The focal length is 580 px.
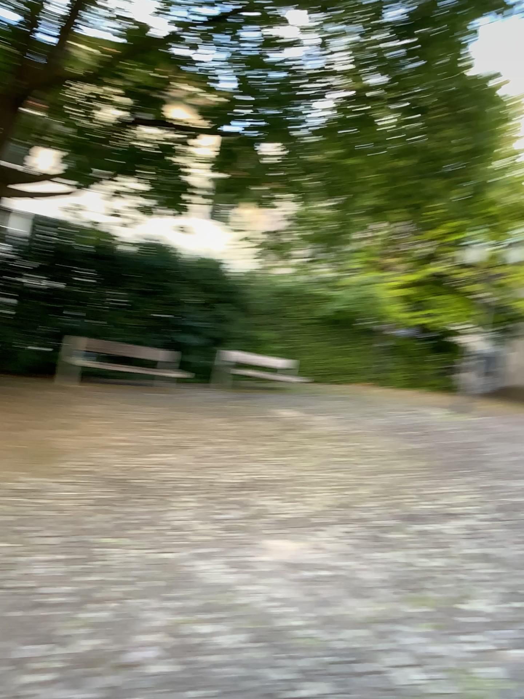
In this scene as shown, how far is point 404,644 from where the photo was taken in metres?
2.53

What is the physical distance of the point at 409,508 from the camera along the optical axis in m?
4.56

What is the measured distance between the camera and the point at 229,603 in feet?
8.83

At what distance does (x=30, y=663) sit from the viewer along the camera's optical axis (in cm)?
205

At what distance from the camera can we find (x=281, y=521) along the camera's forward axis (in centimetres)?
394

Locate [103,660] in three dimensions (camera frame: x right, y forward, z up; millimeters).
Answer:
(-578, 2129, -1172)

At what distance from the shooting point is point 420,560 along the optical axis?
3570 millimetres

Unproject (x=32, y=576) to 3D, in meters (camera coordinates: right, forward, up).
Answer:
(-1.07, 2.73, -1.10)

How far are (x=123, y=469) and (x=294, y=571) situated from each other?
199 centimetres

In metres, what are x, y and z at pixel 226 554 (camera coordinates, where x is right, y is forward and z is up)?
(-0.19, 3.26, -1.20)

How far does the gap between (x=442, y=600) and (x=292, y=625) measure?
93cm

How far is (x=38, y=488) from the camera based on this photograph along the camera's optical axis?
4020mm

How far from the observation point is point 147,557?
10.1 ft

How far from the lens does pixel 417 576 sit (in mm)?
3312
